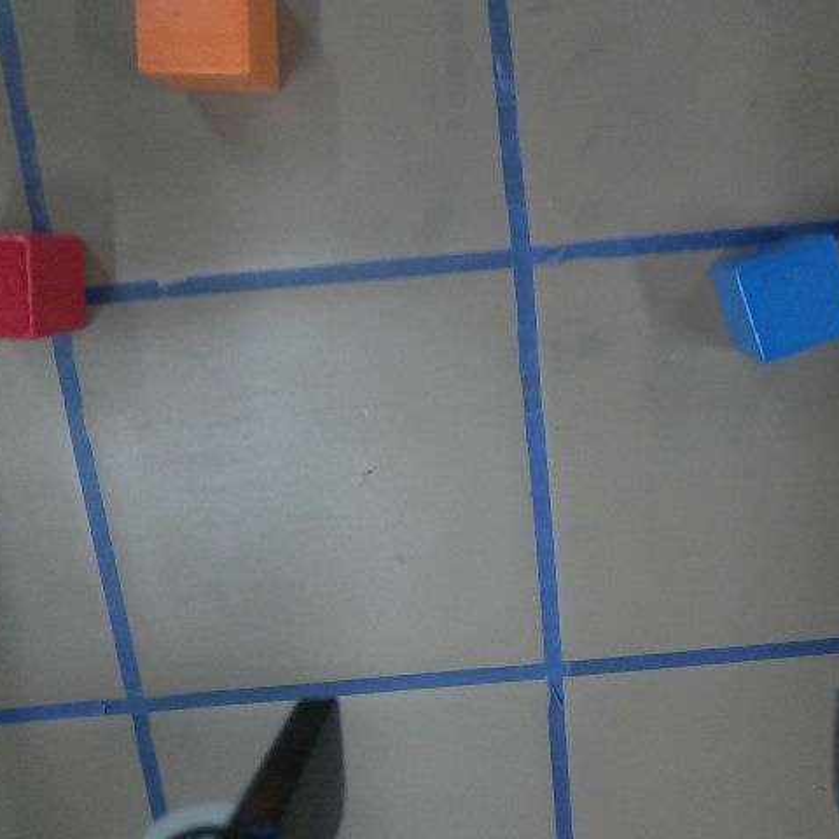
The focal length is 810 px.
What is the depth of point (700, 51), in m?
0.408
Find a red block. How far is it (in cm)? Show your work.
Pixel: (20, 280)
Endpoints: (23, 235), (23, 338)
Span in the image = 338 − 235 = 103 px
Actual span ≈ 4.8 cm
Depth = focal length × actual span / span in the image = 810 × 4.8 / 103 = 37.7 cm
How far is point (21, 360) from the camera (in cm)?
43.4
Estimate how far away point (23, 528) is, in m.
0.454
